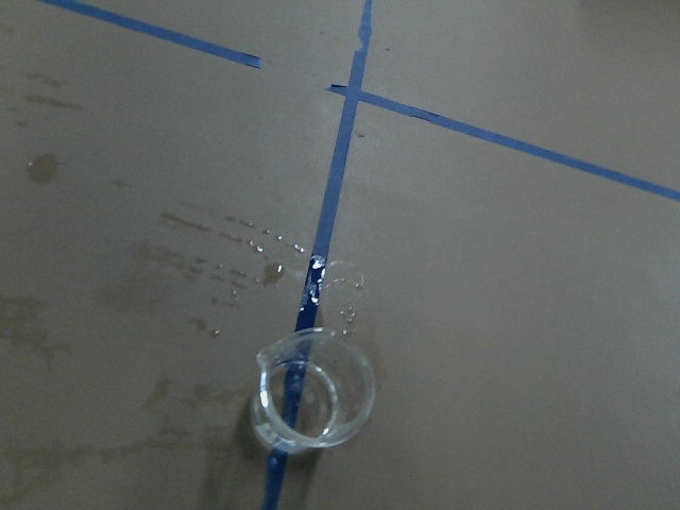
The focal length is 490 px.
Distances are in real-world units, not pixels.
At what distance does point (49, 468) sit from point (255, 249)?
148 millimetres

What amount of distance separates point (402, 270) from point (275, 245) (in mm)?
82

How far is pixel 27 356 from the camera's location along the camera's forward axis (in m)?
0.24

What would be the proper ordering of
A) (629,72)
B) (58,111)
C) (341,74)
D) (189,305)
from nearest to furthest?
1. (189,305)
2. (58,111)
3. (341,74)
4. (629,72)

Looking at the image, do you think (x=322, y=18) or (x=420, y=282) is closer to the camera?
(x=420, y=282)

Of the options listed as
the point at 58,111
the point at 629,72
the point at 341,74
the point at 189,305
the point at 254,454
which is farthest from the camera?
the point at 629,72

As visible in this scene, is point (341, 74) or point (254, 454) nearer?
point (254, 454)

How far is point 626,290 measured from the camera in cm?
35.6

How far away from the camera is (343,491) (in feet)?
0.82

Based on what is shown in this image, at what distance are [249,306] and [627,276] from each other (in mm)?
277

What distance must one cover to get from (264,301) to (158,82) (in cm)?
16.8

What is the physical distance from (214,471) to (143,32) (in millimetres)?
290

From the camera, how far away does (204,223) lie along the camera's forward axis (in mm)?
293

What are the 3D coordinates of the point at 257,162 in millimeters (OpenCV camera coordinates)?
(-55, -60, 321)

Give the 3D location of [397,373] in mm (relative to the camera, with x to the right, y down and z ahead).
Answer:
(33, 70, 285)

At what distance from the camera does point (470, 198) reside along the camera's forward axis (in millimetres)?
355

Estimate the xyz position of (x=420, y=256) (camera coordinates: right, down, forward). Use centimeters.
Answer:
(5.2, 0.2, 32.3)

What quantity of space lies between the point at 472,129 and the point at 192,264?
0.24 metres

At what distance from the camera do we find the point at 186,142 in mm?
313

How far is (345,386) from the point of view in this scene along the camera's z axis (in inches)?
10.78

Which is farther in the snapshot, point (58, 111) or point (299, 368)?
point (58, 111)

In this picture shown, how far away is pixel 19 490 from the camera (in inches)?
8.53

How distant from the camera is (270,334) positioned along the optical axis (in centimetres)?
27.5
